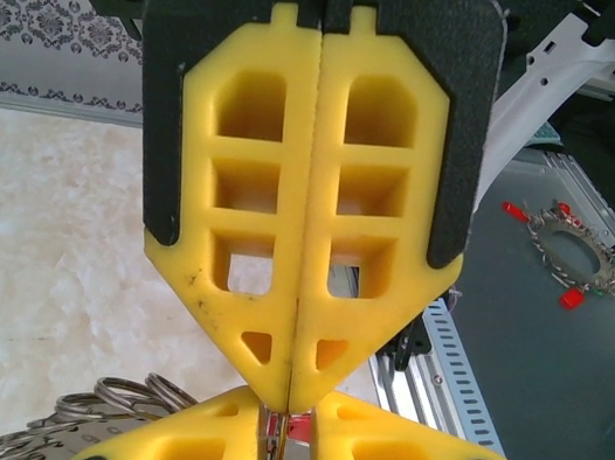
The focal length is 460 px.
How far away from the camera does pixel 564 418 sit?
53.2 centimetres

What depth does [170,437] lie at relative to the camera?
0.229 ft

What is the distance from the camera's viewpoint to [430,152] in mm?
71

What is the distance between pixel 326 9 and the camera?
0.220 feet

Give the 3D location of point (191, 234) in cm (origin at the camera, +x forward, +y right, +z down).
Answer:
(7.3, -1.9, 0.1)

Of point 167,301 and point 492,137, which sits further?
point 167,301

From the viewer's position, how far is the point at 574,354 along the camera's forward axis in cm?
60.5

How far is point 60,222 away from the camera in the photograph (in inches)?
18.79

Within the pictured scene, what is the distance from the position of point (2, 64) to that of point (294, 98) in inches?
27.62

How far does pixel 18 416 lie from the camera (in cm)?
34.9

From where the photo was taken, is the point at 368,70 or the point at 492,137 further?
the point at 492,137

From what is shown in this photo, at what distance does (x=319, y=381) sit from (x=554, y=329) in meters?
0.645

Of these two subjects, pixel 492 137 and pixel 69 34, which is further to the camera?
pixel 69 34

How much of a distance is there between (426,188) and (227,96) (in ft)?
0.111

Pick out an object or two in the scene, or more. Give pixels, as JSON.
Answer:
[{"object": "key", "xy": [276, 452]}]

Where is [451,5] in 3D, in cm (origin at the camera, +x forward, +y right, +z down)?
(6.7, 2.1, -3.2)

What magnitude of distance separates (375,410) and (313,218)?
0.036 metres

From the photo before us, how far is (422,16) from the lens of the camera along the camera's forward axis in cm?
6.7
